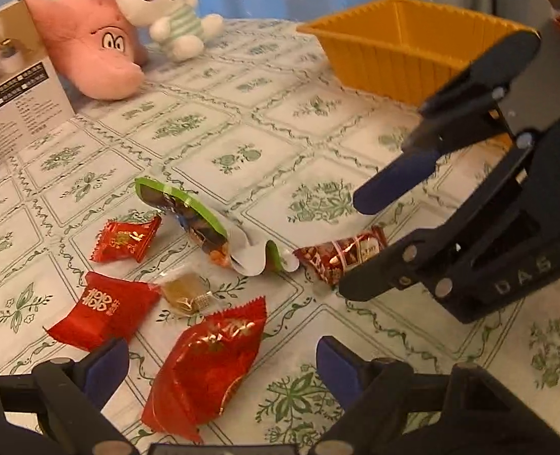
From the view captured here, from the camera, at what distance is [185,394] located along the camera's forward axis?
0.425ft

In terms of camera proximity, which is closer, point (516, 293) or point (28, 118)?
point (516, 293)

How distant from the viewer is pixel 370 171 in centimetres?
26.4

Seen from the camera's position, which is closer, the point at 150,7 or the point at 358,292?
the point at 358,292

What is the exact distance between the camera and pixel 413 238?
146mm

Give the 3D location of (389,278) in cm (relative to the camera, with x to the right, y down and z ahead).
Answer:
(4.8, 2.2, 16.0)

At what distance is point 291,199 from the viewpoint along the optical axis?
0.826 feet

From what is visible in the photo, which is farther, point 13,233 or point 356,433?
point 13,233

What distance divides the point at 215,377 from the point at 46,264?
172 mm

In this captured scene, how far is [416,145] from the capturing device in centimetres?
18.2

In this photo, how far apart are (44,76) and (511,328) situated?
515mm

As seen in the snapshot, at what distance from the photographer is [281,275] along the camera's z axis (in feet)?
0.68

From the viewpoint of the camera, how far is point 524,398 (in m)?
0.14

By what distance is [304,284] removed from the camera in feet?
0.66

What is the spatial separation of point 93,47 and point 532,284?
0.50 m

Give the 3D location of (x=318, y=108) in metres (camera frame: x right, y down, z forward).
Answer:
(0.037, -0.108, 0.335)

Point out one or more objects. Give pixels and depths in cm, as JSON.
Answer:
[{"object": "orange bin", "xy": [400, 48], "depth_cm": 27.3}, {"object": "small red packet", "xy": [127, 244], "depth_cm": 21.7}, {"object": "flat red packet", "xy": [101, 308], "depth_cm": 17.0}, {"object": "shiny red packet", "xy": [208, 376], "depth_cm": 14.0}, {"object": "green-edged wrapper", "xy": [203, 226], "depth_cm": 20.7}, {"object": "gold candy", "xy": [185, 292], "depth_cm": 19.1}]

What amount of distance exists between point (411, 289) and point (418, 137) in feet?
0.26
